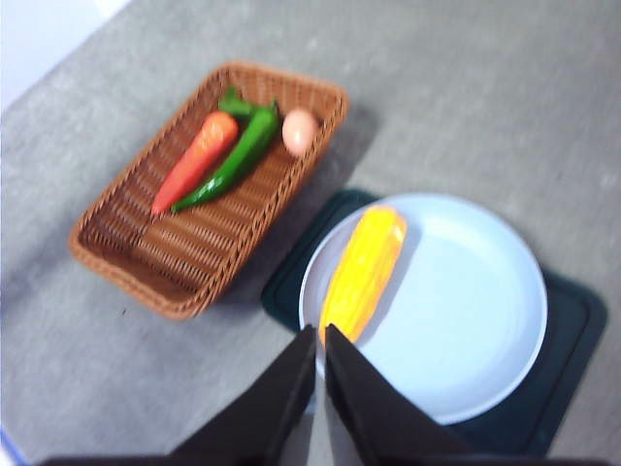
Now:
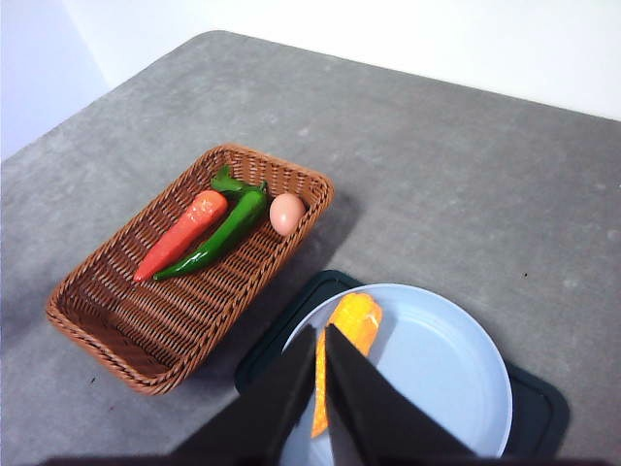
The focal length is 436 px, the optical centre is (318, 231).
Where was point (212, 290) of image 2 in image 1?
[230, 217]
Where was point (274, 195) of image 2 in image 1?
[285, 113]
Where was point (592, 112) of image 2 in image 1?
out of view
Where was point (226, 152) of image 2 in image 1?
[231, 73]
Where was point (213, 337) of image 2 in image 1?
[236, 261]
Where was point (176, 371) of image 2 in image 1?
[202, 295]
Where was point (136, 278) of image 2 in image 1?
[154, 210]
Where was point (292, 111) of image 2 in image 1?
[298, 22]
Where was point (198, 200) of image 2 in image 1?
[207, 126]
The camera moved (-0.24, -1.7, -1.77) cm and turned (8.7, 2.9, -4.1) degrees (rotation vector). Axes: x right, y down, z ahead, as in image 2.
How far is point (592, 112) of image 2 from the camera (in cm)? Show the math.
Same point in image 1: out of view, so can't triangulate
Depth ≈ 60.3 cm
